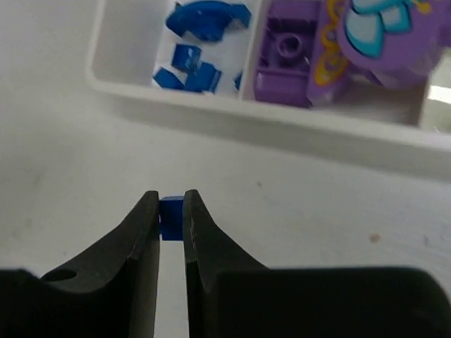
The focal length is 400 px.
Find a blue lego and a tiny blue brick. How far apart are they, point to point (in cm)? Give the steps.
Blue lego: pixel (206, 18), depth ≈ 23.8 cm
Tiny blue brick: pixel (186, 58), depth ≈ 25.5 cm
Offset in the image plane ≈ 2.4 cm
Depth offset = 25.5 − 23.8 = 1.7 cm
Total distance = √(offset in the image plane² + depth offset²) = √(2.4² + 1.7²) = 2.9 cm
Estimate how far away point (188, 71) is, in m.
0.26
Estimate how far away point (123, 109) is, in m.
0.29
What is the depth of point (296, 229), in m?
0.23
